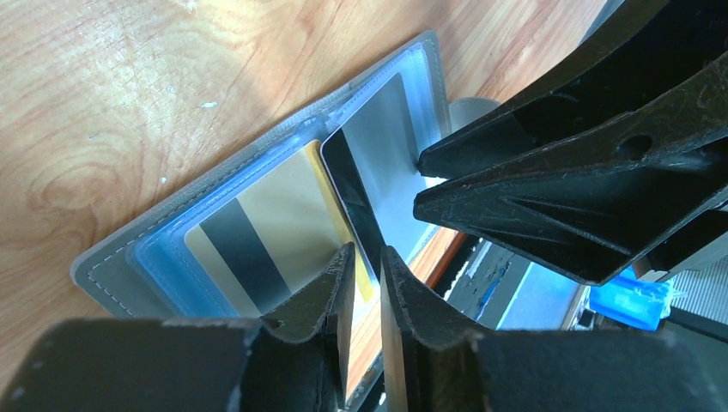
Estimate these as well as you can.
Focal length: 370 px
### Work out whether pixel (432, 119) or the gold card seen at (257, 215) is the more distant one.
Pixel (432, 119) is the farther one.

### Can you tell how far pixel (290, 140) is from the camera?
Pixel (290, 140) sits about 123 mm away.

### How long would a straight line from pixel (290, 140) to the gold card seen at (257, 215) be?
About 27 mm apart.

### Please report the distance between the lens and pixel (597, 157).
Close to 110 mm.

